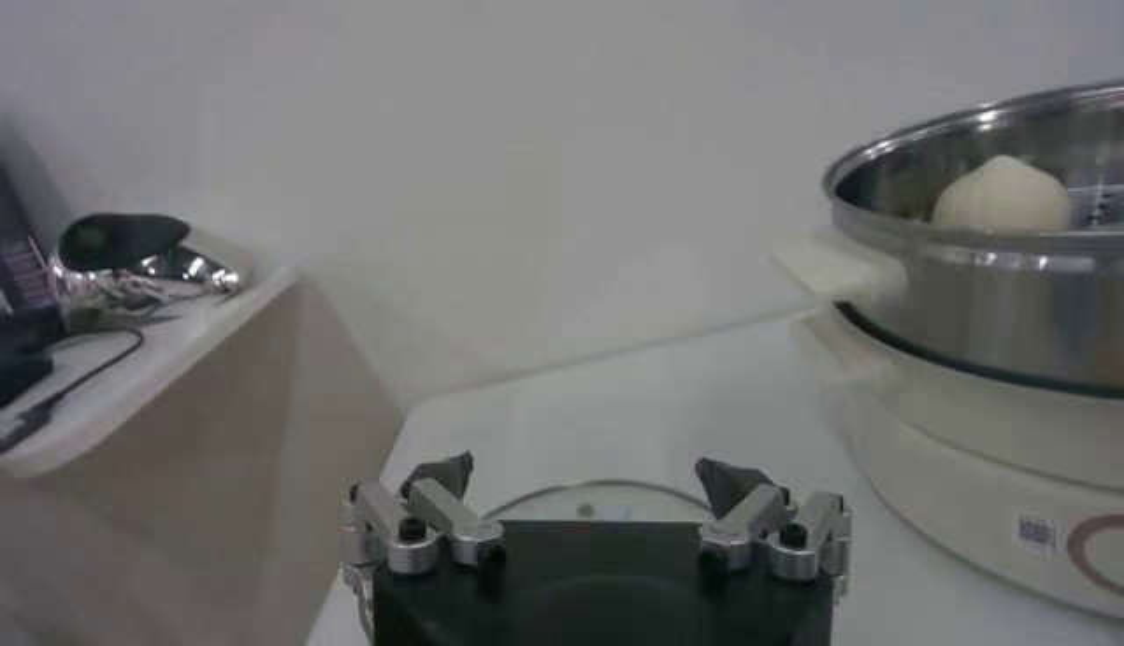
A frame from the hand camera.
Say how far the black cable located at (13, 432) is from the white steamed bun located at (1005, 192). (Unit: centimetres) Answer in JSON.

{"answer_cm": 67.1}

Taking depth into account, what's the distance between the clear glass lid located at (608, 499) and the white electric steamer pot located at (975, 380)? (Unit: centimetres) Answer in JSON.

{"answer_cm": 27.7}

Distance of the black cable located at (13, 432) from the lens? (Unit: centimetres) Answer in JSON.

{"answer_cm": 38.3}

